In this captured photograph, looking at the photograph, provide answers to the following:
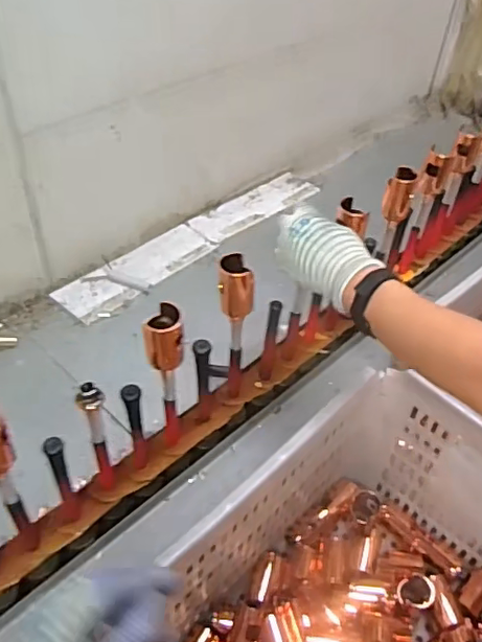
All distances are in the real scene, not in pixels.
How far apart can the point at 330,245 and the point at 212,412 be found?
0.286 metres

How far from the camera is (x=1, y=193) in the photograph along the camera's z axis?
2.859 feet

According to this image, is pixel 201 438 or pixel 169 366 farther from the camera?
pixel 201 438

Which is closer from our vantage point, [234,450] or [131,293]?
[234,450]

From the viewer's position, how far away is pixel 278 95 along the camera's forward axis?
4.136ft

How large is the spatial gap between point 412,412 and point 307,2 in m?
0.869

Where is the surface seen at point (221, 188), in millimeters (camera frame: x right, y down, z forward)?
(-39, -268, 1217)

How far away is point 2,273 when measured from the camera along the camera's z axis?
945mm

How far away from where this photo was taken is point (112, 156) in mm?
972

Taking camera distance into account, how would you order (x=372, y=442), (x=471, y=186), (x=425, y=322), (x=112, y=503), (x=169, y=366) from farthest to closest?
(x=471, y=186) → (x=372, y=442) → (x=112, y=503) → (x=169, y=366) → (x=425, y=322)

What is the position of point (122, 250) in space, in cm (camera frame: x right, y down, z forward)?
(-21.5, -12.8, 109.8)

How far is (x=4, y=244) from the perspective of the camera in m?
0.921

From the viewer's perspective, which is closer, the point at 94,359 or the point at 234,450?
the point at 234,450

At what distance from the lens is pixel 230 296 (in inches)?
27.23

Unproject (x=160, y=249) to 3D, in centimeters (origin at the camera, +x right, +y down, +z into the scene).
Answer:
(-14.7, -13.1, 110.1)

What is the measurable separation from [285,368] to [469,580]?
403mm

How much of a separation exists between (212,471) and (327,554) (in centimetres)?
22.8

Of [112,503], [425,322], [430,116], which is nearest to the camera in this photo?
[425,322]

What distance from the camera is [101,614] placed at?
0.383 m

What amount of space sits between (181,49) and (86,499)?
72.3 cm

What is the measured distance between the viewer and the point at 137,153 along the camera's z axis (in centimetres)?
100.7

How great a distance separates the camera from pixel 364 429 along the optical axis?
2.735 ft

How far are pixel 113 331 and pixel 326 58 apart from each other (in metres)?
0.810
